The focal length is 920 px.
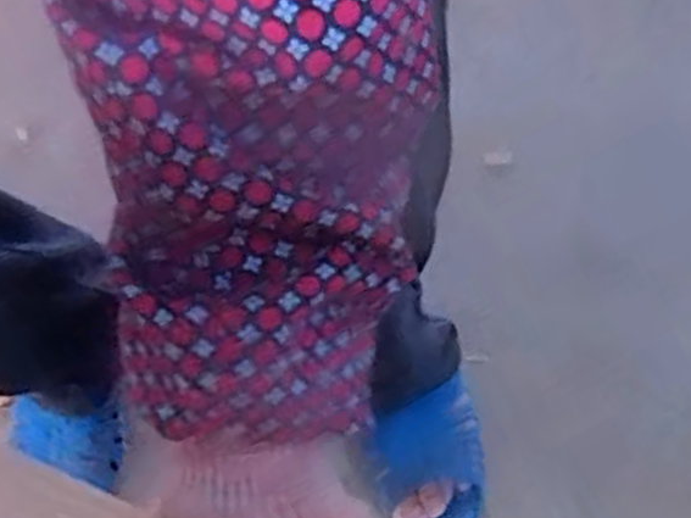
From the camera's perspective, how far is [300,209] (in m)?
0.317

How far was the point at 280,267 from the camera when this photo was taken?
0.340 m

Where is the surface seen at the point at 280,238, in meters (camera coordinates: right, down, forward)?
(-0.022, -0.007, 0.338)

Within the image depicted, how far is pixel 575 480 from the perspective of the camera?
2.117 ft

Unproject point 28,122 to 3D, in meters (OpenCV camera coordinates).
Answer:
(-0.319, -0.137, 1.000)

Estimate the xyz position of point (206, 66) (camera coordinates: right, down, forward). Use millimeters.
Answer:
(-42, -59, 299)

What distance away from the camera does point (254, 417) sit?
0.321 metres

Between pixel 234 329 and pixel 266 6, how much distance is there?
0.343 feet

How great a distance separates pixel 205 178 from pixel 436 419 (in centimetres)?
41.2

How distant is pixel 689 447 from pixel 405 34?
18.65 inches

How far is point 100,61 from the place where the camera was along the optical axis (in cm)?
30.2

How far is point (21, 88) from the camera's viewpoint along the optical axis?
1.006m

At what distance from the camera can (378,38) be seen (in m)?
0.306

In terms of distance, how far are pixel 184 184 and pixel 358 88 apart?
0.065 metres

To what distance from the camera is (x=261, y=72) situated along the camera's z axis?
0.978ft

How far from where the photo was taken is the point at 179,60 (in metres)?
0.301
